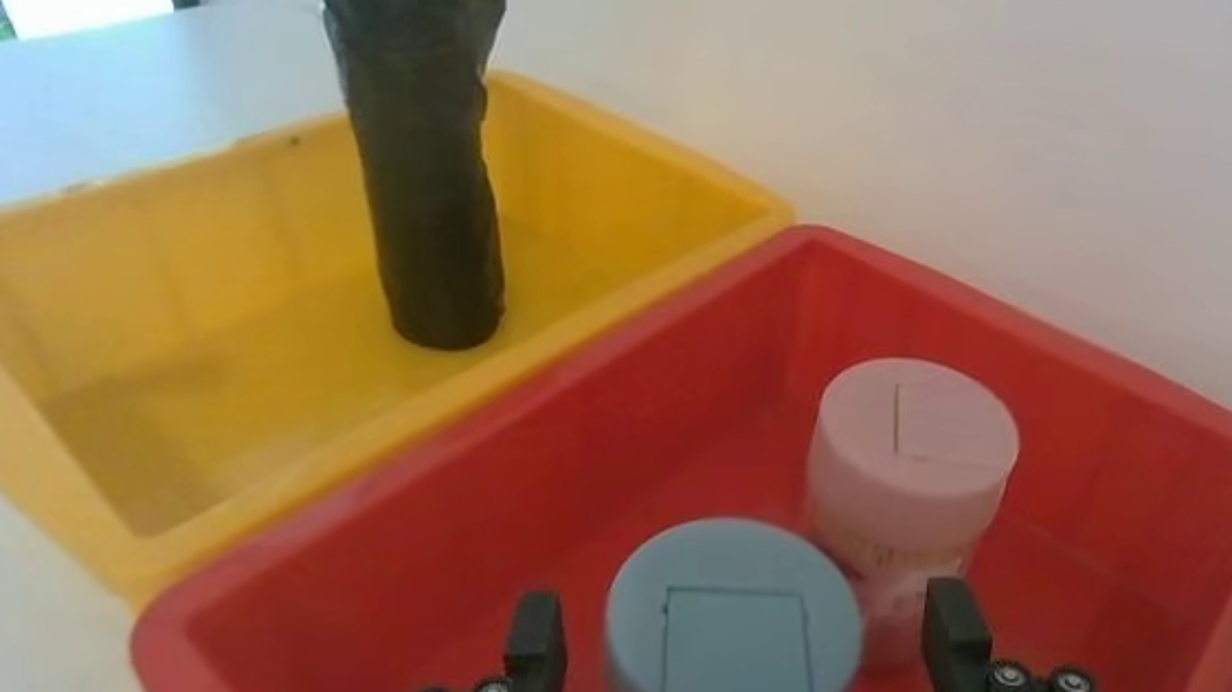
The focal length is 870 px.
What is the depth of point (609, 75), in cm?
43.3
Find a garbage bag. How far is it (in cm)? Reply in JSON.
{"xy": [424, 106], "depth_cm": 27.8}
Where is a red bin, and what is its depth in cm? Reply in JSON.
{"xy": [330, 616], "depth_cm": 20.5}
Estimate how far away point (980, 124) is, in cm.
32.7
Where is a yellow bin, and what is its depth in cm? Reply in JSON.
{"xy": [176, 308], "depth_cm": 32.9}
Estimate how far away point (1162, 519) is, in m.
0.261
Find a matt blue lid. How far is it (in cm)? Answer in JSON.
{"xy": [732, 646], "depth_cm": 16.2}
